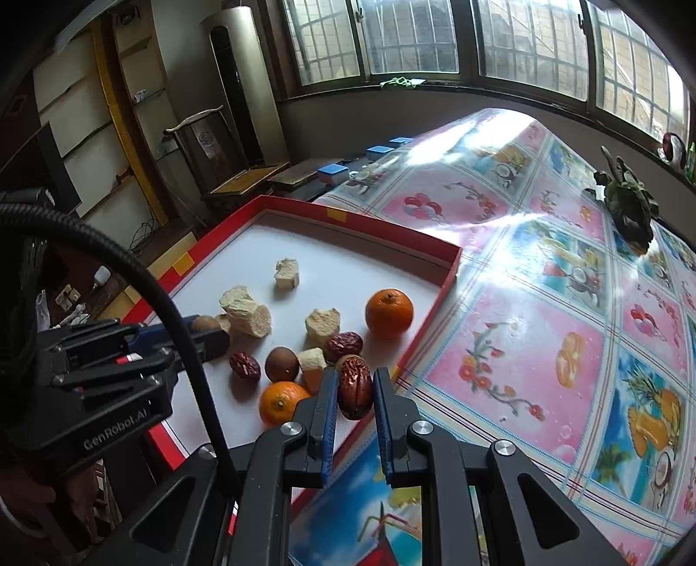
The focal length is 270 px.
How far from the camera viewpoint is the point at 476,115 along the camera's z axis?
388 millimetres

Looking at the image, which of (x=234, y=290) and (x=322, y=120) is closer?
(x=234, y=290)

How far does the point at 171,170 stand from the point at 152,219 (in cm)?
40.1

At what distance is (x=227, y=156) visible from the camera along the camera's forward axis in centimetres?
140.2

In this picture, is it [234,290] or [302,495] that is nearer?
[302,495]

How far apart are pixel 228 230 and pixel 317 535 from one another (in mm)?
327

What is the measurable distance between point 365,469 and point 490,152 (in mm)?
438

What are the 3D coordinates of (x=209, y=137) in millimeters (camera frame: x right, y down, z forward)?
(-865, -1059, 1234)

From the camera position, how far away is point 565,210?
283 mm

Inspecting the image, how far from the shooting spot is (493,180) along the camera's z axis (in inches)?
12.05

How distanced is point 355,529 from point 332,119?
1.86m

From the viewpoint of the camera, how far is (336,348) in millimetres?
174

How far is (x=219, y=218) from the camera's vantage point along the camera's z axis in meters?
1.47

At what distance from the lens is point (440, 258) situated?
23.1 centimetres

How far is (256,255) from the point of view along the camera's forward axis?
28.1cm

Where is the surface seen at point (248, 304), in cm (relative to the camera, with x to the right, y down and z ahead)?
(-7.9, -0.4, 19.6)

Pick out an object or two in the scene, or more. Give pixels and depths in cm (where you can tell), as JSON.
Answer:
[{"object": "wrinkled red date", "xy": [356, 388], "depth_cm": 11.4}, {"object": "patterned tablecloth", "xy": [544, 305], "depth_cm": 19.4}, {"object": "brown fruit", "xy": [282, 365], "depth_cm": 16.5}, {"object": "dark green ornament", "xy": [629, 205]}]

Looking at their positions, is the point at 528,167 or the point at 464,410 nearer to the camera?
the point at 464,410
